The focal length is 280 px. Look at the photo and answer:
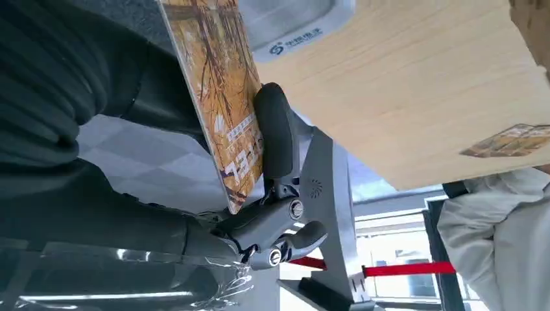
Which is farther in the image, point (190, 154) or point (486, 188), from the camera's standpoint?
point (190, 154)

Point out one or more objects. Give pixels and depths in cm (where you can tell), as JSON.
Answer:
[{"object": "sensor", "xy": [291, 26], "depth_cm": 18.1}, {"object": "card", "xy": [217, 91]}]

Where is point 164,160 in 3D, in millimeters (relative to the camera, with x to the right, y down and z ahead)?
(-876, 23, 2212)

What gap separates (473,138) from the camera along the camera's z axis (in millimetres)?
353

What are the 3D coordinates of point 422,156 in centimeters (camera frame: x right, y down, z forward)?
(21.1, -0.1, 40.0)

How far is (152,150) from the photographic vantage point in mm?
2067

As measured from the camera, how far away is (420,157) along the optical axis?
0.40m

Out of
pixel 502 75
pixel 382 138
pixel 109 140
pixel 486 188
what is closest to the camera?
pixel 502 75

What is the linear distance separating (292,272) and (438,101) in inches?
124.21

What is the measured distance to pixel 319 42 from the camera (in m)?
0.21

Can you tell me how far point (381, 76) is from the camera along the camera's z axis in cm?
24.9

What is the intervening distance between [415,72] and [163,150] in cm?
206.0

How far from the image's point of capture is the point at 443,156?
40.1 cm

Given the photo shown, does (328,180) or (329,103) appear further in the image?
(328,180)

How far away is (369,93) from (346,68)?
46 millimetres

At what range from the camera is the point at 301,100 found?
0.28 metres

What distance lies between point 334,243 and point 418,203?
2.41m

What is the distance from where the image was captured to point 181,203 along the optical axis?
10.917 ft
